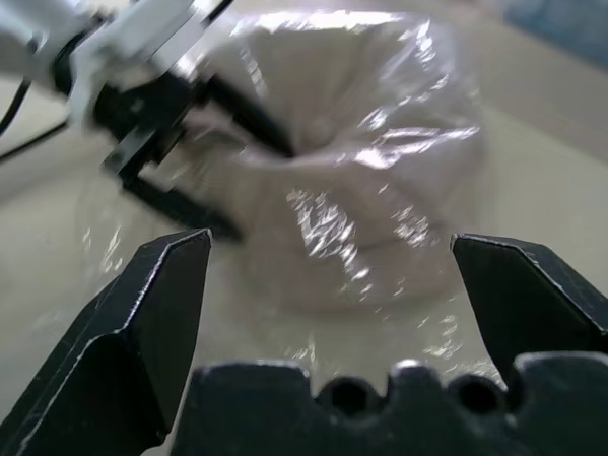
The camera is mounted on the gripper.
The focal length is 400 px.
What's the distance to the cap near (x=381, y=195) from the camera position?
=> About 0.192 m
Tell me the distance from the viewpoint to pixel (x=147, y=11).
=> About 0.170 m
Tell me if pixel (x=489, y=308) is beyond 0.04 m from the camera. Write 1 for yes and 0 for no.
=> 1
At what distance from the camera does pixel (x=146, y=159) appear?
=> About 0.202 m
